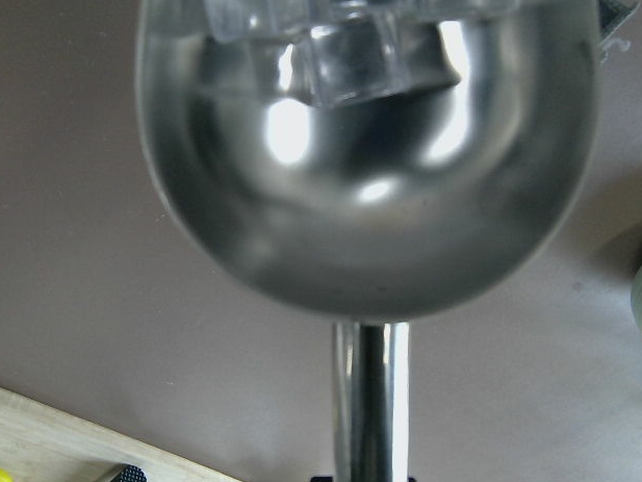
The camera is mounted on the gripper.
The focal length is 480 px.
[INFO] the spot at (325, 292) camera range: 15.0 centimeters.
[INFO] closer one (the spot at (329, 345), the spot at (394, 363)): The spot at (394, 363).
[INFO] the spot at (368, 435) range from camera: 10.4 centimeters.
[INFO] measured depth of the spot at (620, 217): 39.0 centimeters.
